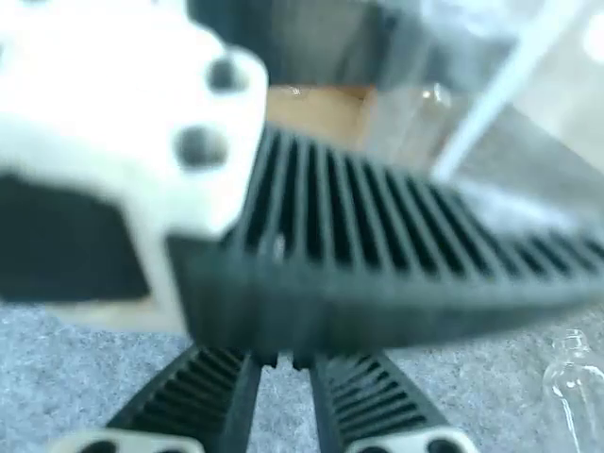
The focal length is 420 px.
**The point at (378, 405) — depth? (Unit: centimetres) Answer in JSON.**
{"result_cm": 8.5}

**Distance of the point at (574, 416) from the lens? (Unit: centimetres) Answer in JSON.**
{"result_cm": 24.5}

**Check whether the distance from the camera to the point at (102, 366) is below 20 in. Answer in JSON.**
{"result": true}

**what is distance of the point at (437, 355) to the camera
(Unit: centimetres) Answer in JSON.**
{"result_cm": 24.6}

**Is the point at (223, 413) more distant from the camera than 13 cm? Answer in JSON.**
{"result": false}

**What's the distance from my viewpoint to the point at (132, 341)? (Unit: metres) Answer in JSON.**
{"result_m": 0.206}

